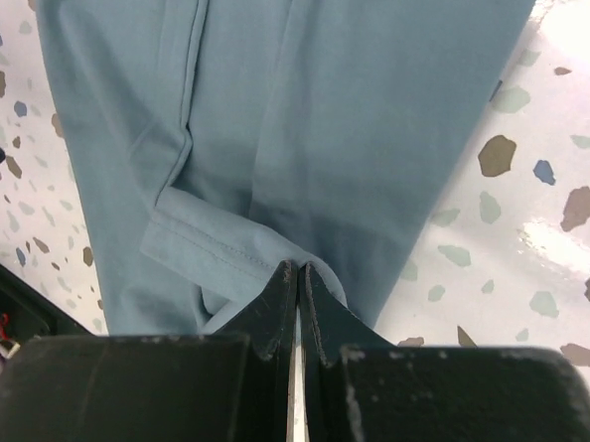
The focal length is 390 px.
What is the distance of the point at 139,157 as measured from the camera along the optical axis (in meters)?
0.25

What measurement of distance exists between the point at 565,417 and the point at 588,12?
0.549 ft

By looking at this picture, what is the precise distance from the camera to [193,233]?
185 millimetres

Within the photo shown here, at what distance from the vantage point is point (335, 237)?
0.697 feet

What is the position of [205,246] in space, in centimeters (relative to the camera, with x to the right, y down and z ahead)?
(-4.2, 1.2, 18.2)

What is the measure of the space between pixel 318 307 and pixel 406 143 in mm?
113

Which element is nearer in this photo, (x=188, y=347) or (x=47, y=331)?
(x=188, y=347)

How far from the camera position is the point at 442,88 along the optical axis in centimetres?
16.6

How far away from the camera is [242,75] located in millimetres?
206

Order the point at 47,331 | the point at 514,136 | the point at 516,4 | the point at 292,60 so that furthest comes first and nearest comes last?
the point at 47,331, the point at 292,60, the point at 514,136, the point at 516,4

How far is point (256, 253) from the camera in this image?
169mm

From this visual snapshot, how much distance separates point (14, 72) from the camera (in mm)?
284

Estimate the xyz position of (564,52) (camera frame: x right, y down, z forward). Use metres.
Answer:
(0.104, -0.065, 0.146)

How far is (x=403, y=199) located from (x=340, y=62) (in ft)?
0.23

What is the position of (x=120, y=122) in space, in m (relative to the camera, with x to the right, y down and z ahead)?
(-0.109, -0.061, 0.244)

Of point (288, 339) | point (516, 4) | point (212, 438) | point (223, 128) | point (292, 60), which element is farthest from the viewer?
point (223, 128)

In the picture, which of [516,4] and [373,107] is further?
[373,107]

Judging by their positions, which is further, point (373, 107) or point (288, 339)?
point (373, 107)

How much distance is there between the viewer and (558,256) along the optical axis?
0.17 meters

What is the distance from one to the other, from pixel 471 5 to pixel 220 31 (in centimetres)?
12.2

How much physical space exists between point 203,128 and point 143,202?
2.77 inches

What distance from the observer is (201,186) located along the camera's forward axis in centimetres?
24.3
